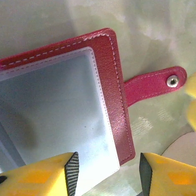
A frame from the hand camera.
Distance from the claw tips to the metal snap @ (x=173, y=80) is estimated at 7.5 cm.
